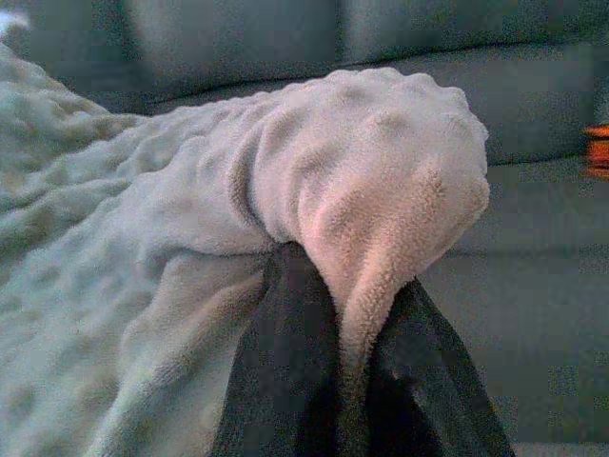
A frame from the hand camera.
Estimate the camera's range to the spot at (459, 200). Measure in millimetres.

Depth: 70 millimetres.

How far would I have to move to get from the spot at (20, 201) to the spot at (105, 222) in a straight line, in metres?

Just about 0.042 metres.

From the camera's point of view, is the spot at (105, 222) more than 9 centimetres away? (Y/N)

Y

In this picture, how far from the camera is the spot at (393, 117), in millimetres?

That's 83 millimetres.

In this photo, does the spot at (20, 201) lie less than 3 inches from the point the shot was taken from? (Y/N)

N

